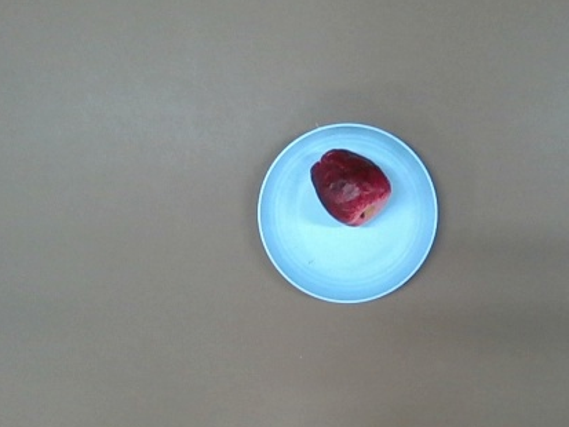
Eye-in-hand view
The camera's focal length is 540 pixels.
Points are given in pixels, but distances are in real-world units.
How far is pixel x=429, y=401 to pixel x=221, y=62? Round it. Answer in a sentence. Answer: The distance from pixel x=429, y=401 to pixel x=221, y=62 is 18 inches.
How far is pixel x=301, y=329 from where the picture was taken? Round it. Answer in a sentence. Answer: In this image, the depth of pixel x=301, y=329 is roughly 25 inches.
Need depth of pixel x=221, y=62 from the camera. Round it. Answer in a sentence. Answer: The z-distance from the camera to pixel x=221, y=62 is 24 inches.
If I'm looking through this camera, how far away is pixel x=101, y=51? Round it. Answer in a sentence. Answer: The depth of pixel x=101, y=51 is 25 inches.
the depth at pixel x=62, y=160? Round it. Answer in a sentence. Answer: The z-distance from the camera to pixel x=62, y=160 is 26 inches.
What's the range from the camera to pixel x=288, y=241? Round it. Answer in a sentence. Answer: From where the picture was taken, pixel x=288, y=241 is about 24 inches away.
